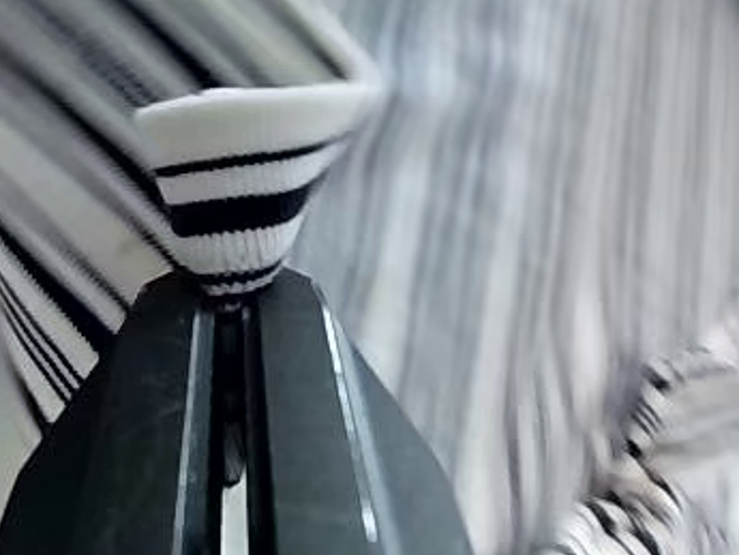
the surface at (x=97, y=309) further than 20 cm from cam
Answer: no
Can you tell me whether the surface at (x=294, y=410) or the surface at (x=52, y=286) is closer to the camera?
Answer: The surface at (x=294, y=410).
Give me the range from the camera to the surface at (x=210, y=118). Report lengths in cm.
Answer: Around 7.3 cm.
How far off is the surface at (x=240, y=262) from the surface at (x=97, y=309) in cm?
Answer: Around 4.5 cm.
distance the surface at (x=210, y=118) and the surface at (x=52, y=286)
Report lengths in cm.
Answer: Roughly 5.7 cm in a straight line.
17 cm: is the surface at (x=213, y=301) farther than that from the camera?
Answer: no
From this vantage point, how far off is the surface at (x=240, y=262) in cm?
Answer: The camera is 7.6 cm from the surface at (x=240, y=262).
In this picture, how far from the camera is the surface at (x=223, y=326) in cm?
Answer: Looks like 7.7 cm.
